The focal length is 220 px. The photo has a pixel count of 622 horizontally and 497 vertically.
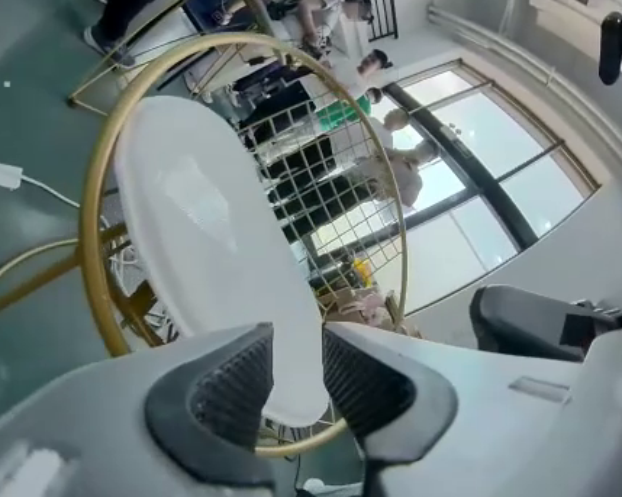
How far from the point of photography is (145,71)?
11.0cm

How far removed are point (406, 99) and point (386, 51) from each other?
53.74 inches

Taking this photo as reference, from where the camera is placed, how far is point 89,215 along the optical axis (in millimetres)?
95

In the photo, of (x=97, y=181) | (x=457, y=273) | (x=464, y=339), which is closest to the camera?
(x=97, y=181)

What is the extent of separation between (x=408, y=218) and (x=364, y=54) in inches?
141.32

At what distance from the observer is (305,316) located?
1.105 ft

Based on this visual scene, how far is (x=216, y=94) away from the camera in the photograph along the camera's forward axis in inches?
69.99

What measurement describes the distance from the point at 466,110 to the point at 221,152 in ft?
14.158

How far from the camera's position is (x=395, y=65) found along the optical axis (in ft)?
10.065

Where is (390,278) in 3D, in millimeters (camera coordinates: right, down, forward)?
(906, 356, 2468)

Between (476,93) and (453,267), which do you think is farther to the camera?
(476,93)

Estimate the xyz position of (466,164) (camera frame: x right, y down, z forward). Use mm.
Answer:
(2126, -1072, 2535)

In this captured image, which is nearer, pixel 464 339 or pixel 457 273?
pixel 464 339

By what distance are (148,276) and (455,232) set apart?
297.0cm

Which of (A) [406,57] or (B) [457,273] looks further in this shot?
(A) [406,57]

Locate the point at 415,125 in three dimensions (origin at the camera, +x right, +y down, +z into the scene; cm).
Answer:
(166.0, -186.0, 293.9)

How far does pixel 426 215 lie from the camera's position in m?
2.560

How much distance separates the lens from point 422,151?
58.33 inches

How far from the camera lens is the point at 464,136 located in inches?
106.94

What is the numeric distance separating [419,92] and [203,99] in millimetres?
3754

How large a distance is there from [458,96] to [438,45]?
4.765 feet

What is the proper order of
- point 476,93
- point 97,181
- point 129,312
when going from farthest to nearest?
point 476,93
point 129,312
point 97,181

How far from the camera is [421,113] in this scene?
2941 millimetres
